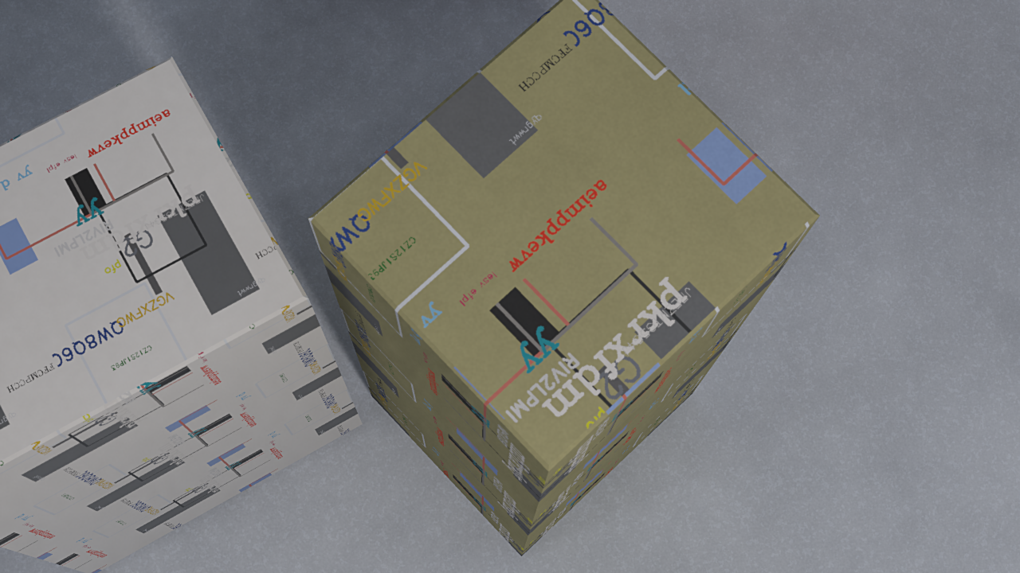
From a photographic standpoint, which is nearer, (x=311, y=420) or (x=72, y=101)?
(x=311, y=420)

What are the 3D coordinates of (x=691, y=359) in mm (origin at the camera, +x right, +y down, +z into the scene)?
(42, 17, 360)

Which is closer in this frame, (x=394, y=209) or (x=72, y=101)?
(x=394, y=209)

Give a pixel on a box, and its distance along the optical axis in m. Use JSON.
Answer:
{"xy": [553, 263], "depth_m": 0.309}

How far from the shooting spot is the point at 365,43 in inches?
20.81

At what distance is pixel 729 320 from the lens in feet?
1.16

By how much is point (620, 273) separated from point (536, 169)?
0.03 metres

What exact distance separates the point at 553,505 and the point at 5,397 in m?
0.14

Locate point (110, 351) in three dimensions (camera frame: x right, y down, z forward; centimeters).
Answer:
(-8.5, 1.4, 33.3)

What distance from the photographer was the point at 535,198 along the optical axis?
0.31 metres

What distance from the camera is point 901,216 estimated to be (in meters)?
0.52

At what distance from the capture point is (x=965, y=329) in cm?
50.8

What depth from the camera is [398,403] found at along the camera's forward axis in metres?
0.45

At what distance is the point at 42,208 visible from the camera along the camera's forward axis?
1.118 feet

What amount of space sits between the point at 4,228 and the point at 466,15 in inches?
9.00

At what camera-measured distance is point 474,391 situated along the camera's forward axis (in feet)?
0.99

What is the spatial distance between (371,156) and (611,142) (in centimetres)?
21.4

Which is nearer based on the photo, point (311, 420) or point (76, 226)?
point (76, 226)
